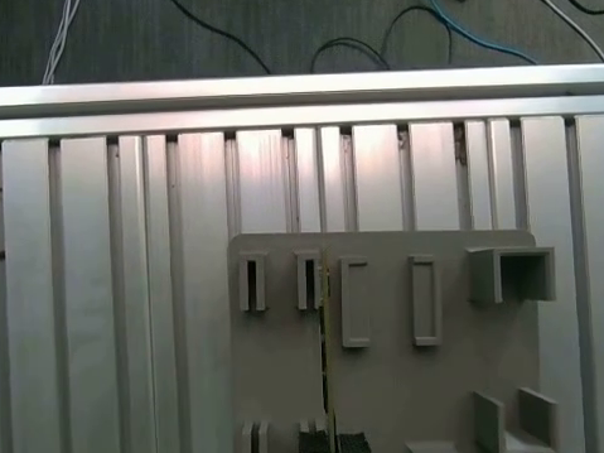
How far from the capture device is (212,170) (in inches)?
13.58

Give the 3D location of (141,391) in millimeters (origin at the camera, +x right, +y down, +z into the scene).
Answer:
(-107, 111, 326)

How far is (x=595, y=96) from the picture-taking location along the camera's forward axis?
359 mm

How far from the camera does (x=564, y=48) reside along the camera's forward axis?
1.256 meters

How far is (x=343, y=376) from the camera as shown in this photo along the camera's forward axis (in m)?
0.326

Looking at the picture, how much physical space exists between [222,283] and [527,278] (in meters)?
0.201

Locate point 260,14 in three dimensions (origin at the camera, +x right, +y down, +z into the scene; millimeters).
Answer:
(-99, -504, 1226)

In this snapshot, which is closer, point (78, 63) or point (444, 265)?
point (444, 265)

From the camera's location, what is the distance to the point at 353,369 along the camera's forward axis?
326 mm

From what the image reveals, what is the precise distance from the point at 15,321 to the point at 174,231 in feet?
0.400

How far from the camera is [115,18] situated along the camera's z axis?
1.218 m

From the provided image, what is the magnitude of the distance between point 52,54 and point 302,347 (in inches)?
45.98

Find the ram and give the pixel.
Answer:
(325, 333)

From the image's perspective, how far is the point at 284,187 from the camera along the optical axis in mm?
346

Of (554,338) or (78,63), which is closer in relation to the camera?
(554,338)

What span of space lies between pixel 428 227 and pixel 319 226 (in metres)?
0.074

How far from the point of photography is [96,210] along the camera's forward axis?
339mm

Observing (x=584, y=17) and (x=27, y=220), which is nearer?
(x=27, y=220)
